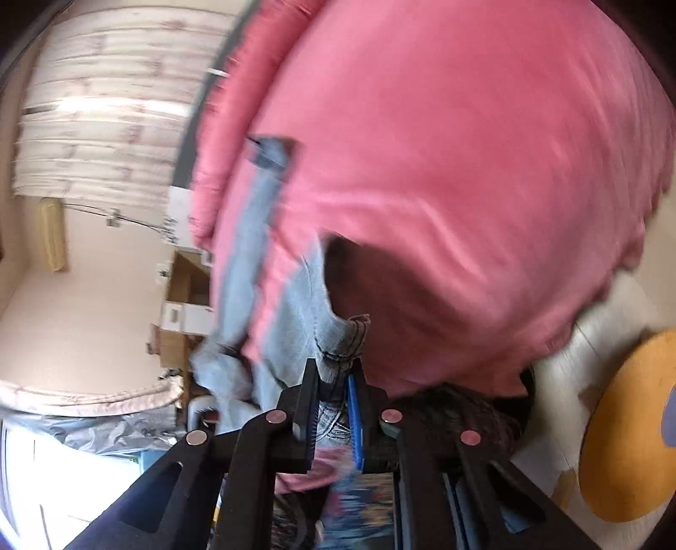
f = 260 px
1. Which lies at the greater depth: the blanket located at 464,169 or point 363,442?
the blanket located at 464,169
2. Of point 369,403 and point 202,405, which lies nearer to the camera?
point 369,403
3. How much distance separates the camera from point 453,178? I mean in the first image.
about 144 mm
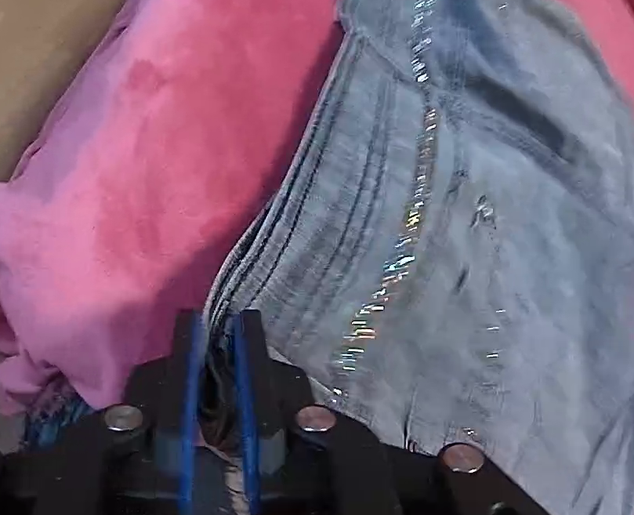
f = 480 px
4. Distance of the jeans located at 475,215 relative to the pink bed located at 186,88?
about 132 mm
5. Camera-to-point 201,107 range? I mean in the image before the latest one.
about 1324 mm
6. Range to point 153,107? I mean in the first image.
about 1175 mm
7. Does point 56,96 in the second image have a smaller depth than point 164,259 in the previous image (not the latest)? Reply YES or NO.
YES
